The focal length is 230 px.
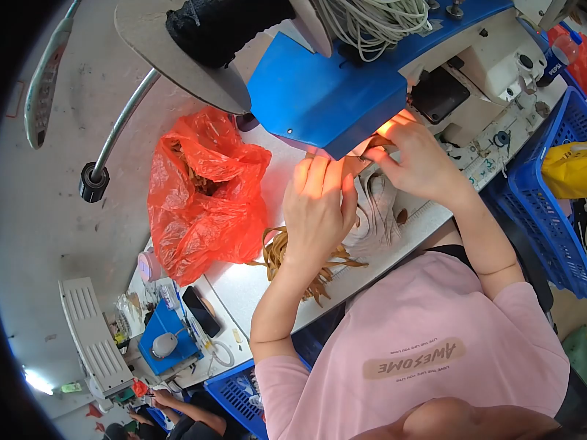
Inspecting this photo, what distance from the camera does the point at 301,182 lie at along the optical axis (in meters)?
0.237

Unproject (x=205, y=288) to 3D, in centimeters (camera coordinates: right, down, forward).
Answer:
(-26.5, 19.6, 60.7)

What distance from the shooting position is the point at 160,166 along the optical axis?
1.458 ft

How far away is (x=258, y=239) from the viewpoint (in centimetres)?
50.6

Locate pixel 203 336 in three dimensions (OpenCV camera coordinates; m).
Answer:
(-0.299, 0.359, 0.601)

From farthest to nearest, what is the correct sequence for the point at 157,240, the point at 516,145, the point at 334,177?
the point at 157,240, the point at 516,145, the point at 334,177

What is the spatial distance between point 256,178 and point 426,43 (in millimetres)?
328

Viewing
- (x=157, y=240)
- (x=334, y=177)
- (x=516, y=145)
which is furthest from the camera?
(x=157, y=240)

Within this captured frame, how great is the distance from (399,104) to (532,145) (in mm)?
559

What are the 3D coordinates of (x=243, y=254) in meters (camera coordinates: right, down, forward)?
(-0.117, 0.079, 0.514)

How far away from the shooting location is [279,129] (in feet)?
0.542

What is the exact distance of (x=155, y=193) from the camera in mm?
467

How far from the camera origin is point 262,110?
0.564 feet

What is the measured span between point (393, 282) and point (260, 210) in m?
0.311

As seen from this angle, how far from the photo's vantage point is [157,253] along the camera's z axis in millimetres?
501

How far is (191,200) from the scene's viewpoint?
442 mm

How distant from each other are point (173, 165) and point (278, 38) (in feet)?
1.128

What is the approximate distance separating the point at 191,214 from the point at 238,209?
0.121 m

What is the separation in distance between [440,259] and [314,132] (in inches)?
16.09

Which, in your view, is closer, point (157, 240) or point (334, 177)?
point (334, 177)

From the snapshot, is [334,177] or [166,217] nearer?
[334,177]

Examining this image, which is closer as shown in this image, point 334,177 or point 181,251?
point 334,177

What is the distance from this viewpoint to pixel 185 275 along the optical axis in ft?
1.575
